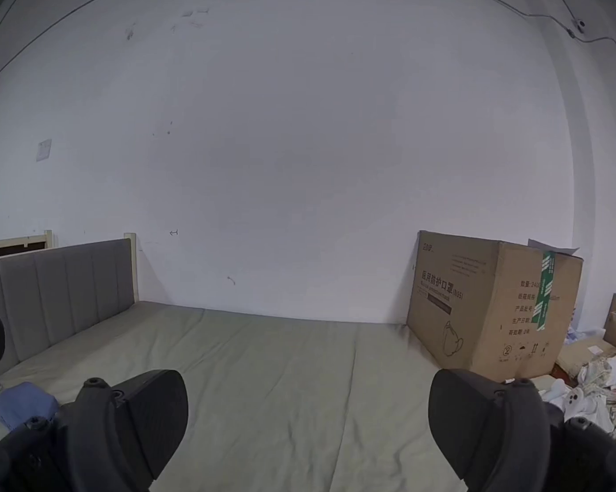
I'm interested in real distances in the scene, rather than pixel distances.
How much is the distance from the spot at pixel <526, 226> to the spot at pixel <241, 456>? Answer: About 1791 millimetres apart.
please estimate depth for the spot at pixel <470, 369> Answer: 631 millimetres, roughly.
What is the depth value of the spot at pixel <181, 140>? Answer: The camera is 1144 millimetres from the spot at pixel <181, 140>.
Please tell me the depth of the spot at pixel <151, 269> as seen from the camera. Answer: Close to 1206 millimetres.
closer one? the spot at pixel <526, 226> / the spot at pixel <241, 456> Answer: The spot at pixel <241, 456> is closest.
